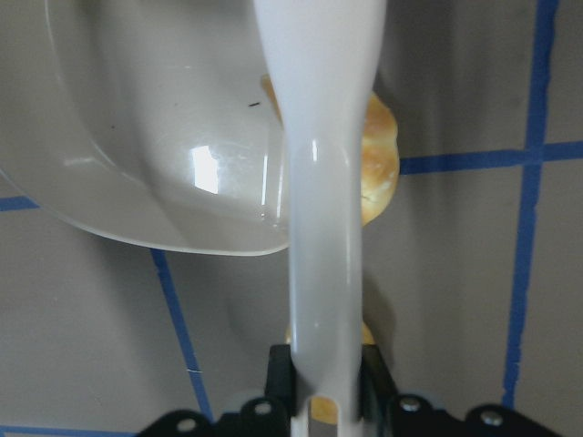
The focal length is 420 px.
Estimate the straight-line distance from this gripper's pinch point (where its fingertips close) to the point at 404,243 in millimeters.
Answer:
126

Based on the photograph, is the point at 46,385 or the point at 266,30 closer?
the point at 266,30

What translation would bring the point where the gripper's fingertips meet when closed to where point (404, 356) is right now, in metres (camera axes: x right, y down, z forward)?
(0.067, 0.041, 0.143)

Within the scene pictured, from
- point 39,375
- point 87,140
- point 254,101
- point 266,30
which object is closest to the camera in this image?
point 266,30

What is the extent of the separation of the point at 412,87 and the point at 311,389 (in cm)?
16.3

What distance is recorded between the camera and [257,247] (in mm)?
264

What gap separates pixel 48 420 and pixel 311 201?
0.421 m

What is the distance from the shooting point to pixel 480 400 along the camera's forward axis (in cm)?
30.8

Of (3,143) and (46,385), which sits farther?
(46,385)

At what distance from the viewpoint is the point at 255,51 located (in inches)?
8.91

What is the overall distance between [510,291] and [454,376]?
0.080 metres

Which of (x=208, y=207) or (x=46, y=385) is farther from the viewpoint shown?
(x=46, y=385)

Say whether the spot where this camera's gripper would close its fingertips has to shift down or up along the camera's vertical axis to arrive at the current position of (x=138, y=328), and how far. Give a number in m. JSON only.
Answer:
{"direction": "down", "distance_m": 0.028}

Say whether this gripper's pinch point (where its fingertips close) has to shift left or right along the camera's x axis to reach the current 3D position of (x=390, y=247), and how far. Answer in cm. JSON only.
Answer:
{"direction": "right", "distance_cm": 4.8}

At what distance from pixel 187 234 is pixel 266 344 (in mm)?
112

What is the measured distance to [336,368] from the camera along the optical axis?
0.130 meters

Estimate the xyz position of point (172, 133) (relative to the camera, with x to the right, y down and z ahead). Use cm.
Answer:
(-7.5, -5.0, 25.4)

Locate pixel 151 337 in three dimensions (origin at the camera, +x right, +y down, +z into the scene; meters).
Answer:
(-0.115, 0.096, 0.333)

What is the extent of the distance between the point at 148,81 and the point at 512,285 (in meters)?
0.254

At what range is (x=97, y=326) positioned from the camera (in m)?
0.337

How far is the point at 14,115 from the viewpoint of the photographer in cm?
22.8

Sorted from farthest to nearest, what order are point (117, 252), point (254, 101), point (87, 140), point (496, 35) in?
1. point (117, 252)
2. point (87, 140)
3. point (254, 101)
4. point (496, 35)

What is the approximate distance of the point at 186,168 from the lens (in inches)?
10.31

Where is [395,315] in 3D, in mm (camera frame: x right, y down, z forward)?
(68, 68, 288)

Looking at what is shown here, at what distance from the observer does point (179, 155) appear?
259 millimetres

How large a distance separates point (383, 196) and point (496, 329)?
13.3 centimetres

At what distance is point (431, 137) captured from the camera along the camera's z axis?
234mm
